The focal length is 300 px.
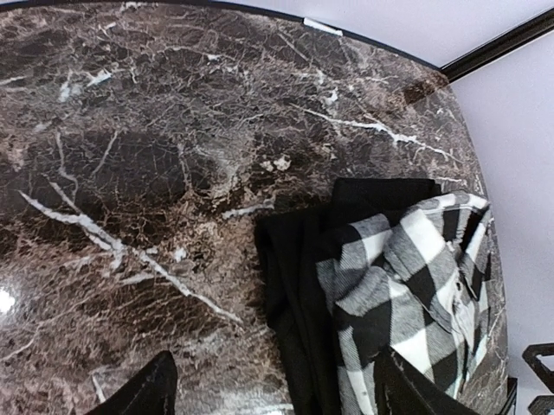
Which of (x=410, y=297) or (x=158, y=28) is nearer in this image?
(x=410, y=297)

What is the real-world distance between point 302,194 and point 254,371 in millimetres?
142

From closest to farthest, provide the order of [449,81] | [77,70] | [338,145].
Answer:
[77,70]
[338,145]
[449,81]

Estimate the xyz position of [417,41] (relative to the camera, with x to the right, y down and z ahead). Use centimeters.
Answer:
(25.8, -29.2, 41.6)

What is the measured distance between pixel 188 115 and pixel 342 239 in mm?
140

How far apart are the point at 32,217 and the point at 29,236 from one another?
12 mm

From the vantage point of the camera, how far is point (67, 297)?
14.5 centimetres

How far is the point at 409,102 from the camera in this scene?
1.205 ft

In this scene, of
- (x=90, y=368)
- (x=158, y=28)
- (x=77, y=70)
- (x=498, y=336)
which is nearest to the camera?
(x=90, y=368)

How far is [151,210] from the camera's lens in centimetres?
18.2

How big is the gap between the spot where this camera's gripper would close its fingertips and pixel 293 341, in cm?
10.5

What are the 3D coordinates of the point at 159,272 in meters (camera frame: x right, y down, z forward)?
(-0.069, 0.041, 0.176)

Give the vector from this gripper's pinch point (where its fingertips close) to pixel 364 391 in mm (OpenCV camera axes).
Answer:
(54, 55, 55)

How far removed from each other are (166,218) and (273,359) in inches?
4.98

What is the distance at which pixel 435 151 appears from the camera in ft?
1.228

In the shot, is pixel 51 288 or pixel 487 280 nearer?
pixel 51 288

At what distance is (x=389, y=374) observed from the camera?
0.077m

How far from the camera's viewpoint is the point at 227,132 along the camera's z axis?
0.722 feet

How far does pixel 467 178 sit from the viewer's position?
0.414 m

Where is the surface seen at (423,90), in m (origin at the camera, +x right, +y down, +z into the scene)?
(0.245, -0.188, 0.403)

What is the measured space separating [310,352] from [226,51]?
25.1 centimetres

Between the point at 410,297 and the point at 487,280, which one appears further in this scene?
the point at 487,280

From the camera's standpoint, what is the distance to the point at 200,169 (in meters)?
0.204

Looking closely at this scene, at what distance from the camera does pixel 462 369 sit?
20.4cm

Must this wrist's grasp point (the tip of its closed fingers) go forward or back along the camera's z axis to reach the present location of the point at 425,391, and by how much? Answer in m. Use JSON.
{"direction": "back", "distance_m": 0.033}

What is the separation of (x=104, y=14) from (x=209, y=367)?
0.945ft

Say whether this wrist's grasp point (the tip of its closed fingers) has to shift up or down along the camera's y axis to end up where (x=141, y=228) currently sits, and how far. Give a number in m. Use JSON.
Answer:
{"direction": "up", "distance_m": 0.041}
